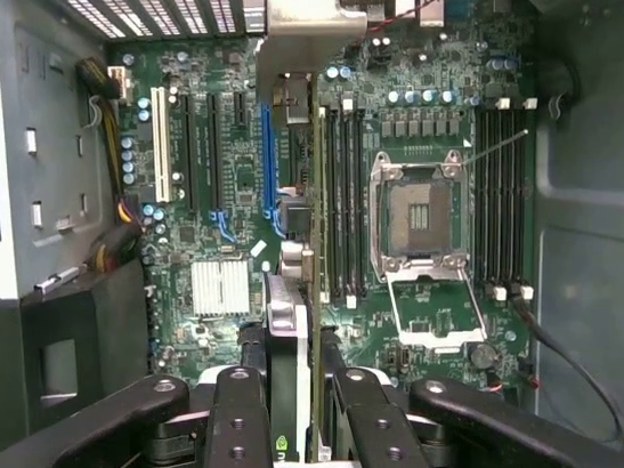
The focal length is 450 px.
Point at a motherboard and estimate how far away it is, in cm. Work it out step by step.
Pixel: (426, 107)
Opposite edges: (133, 197), (532, 192)
Span in pixels = √((532 − 133)² + (197 − 192)²) = 399 px
Physical span ≈ 31.3 cm
Depth = focal length × physical span ÷ span in pixels = 450 × 31.3 ÷ 399 = 35.3 cm
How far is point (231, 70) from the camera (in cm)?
34.6
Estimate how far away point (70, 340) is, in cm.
23.5
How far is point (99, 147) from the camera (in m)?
0.329
